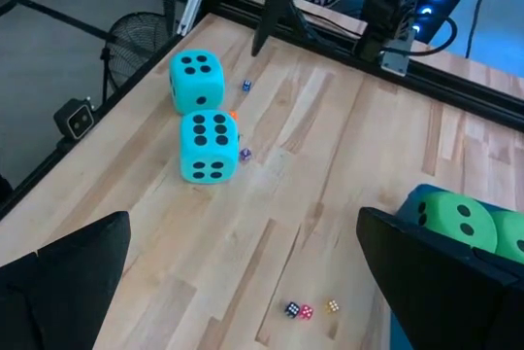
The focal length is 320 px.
Does a push to the left in the image carry the teal die at pixel x=209, y=129 away from or toward the green die at pixel x=454, y=215?
away from
To list the teal die at pixel x=209, y=129 after the green die at pixel x=454, y=215 when naming things across the image from one edge to the other, which edge, right or left, do you begin at?
right
Would the dice at pixel x=293, y=309 survive a crop that discards everything to the left of the gripper?
yes
